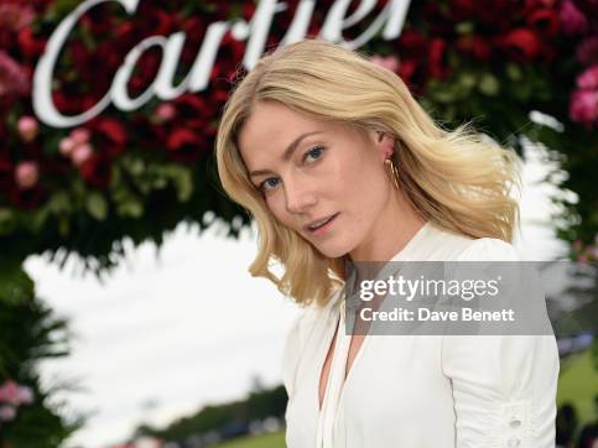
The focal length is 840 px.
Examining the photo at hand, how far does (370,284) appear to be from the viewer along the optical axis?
2.08 meters

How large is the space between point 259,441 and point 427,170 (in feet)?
37.2

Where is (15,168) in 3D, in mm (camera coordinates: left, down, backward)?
(1212, -236, -3577)

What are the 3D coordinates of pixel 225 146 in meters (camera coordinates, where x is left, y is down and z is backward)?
(0.18, -0.20, -2.13)

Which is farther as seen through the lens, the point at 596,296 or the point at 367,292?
the point at 596,296

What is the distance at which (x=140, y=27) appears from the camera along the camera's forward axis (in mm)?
3636

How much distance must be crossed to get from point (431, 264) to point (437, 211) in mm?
170

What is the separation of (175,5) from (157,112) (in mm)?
515

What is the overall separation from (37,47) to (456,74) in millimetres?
1804

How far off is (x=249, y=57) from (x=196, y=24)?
300 millimetres

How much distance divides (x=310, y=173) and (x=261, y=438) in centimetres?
1121

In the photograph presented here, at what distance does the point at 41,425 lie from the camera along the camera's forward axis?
12.1 ft

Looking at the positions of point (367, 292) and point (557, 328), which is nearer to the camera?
point (367, 292)

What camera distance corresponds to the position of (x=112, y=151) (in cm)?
351

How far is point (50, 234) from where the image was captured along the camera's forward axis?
3.72 meters

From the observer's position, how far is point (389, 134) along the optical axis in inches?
79.4

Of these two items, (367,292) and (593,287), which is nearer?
(367,292)

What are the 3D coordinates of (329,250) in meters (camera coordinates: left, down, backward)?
(-0.07, 0.06, -1.95)

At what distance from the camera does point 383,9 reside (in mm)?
3579

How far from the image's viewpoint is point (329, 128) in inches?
75.6

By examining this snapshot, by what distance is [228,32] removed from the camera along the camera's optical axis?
3590 mm
